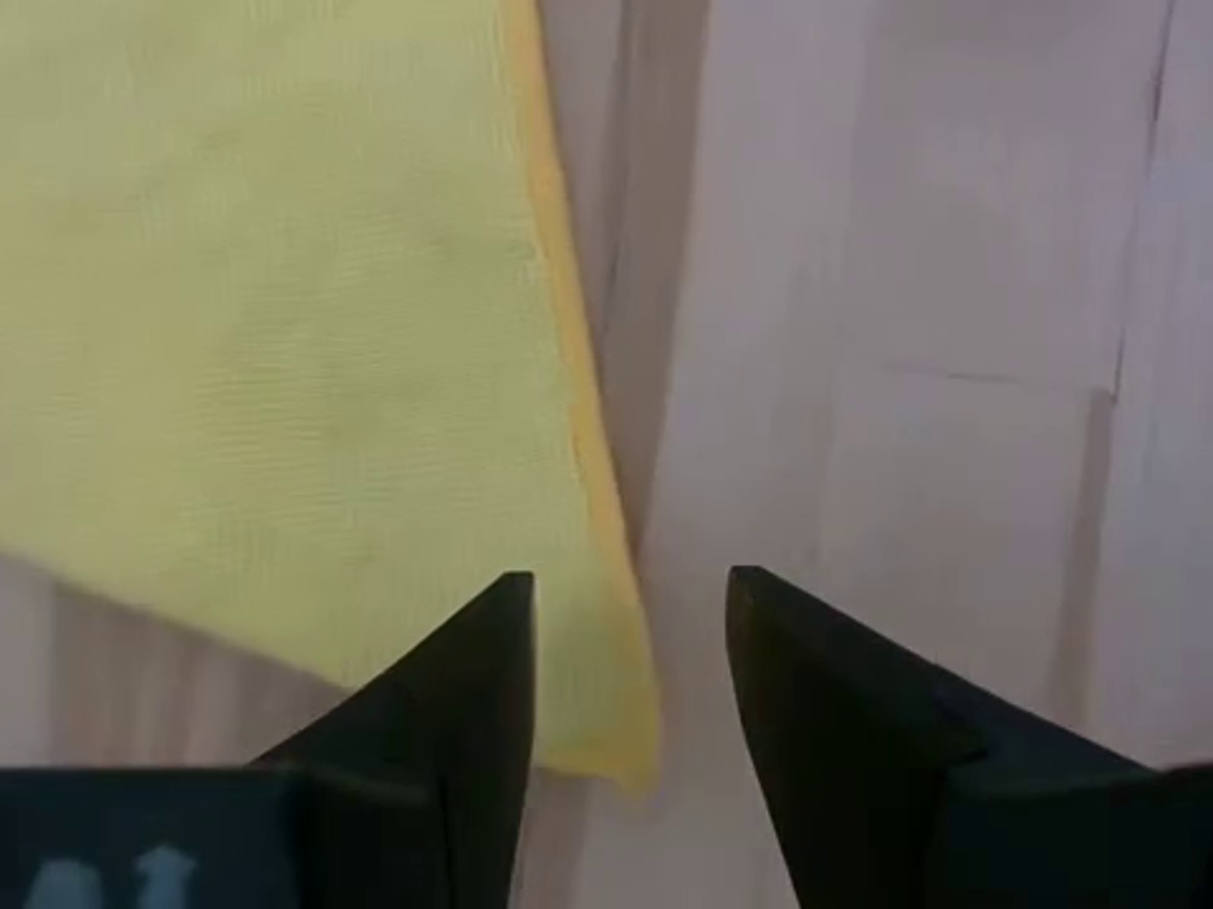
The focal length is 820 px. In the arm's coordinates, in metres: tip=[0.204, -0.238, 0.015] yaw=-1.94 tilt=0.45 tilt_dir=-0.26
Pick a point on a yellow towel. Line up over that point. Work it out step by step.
Yellow towel: at (157, 304)
Spot straight below the gripper: (621, 596)
Offset right in the image ≈ -0.078 m
Offset up in the image ≈ 0.048 m
Image right, in the arm's axes = (cos(yaw), sin(yaw)) = (cos(-1.94), sin(-1.94)) = (-0.361, -0.933)
Image up, in the arm's axes = (-sin(yaw), cos(yaw)) = (0.933, -0.361)
Move = offset right × image right + offset up × image up = -0.078 × (-0.361, -0.933) + 0.048 × (0.933, -0.361) = (0.073, 0.055) m
New position = tip + move = (0.204, -0.238) + (0.073, 0.055) = (0.277, -0.183) m
Distance to move = √(0.073² + 0.055²) = 0.091 m
Lined up before moving (within 0.02 m)? 0.091 ≥ 0.02, so no
